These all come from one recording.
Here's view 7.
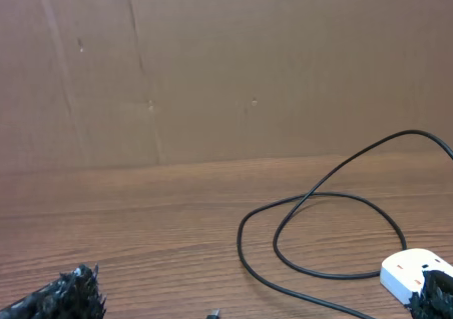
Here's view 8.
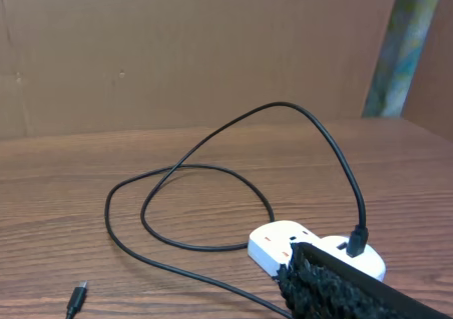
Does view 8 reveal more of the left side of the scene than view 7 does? No.
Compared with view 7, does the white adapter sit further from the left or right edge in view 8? Right.
